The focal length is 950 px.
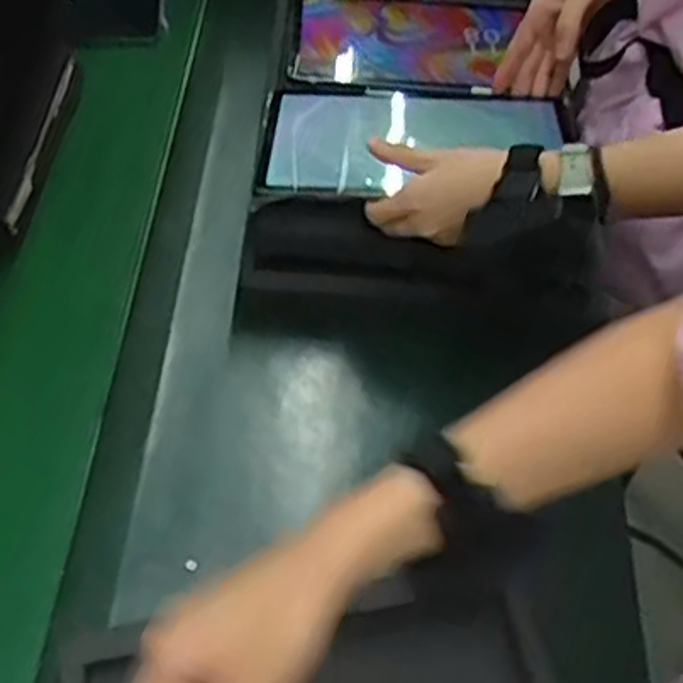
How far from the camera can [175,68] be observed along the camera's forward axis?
102.7cm

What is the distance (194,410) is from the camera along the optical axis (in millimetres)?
708

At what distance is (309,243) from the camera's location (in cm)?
74.9

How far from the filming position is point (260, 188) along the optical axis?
0.732 metres

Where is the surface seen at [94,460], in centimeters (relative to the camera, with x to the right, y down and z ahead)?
(-18.0, 8.6, 68.6)

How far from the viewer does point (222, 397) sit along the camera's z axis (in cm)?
72.3

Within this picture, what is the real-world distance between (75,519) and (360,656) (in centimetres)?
22.1

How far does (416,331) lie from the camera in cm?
77.3

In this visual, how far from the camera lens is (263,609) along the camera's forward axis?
417mm

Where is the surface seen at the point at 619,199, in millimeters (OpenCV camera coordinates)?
(189, -97, 645)

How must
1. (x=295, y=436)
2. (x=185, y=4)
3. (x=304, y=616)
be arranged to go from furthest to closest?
(x=185, y=4) → (x=295, y=436) → (x=304, y=616)

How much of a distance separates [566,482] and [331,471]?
0.283m

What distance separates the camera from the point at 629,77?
837 mm

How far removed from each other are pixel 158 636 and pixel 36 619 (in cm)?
20.8

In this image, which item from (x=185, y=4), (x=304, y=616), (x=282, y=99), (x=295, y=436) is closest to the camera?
(x=304, y=616)

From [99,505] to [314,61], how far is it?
1.592ft

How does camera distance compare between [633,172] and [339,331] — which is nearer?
[633,172]

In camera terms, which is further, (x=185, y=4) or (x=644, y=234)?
(x=185, y=4)

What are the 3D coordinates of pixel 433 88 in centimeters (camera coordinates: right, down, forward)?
(8.5, -23.6, 88.6)

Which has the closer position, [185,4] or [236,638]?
[236,638]

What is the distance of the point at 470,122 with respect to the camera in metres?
0.818

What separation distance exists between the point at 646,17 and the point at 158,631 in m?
0.561

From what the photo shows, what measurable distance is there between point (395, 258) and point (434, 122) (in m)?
0.155
